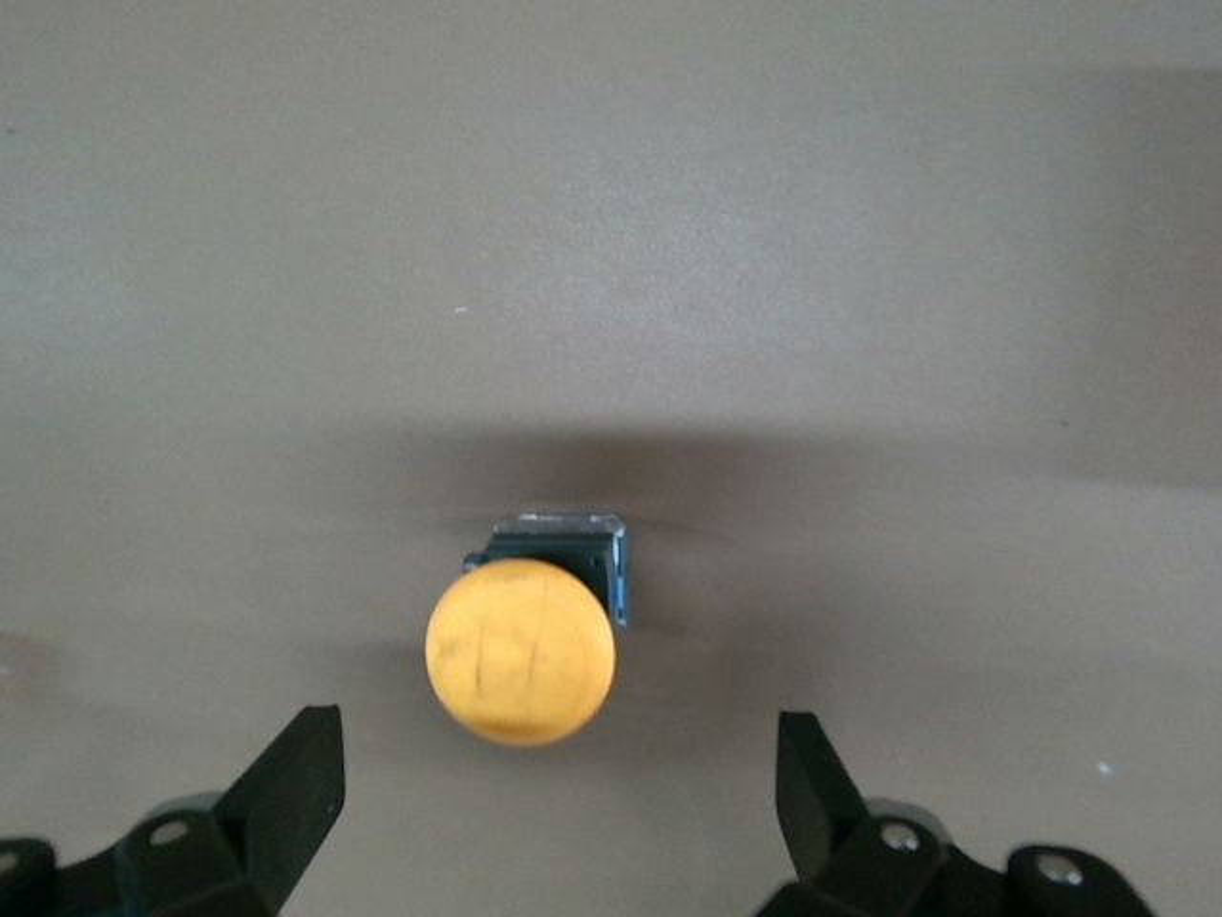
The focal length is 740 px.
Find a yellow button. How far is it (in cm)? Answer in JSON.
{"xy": [520, 644], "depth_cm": 14.6}
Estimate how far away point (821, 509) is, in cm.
21.8
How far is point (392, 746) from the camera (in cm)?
23.7
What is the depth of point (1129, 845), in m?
0.225
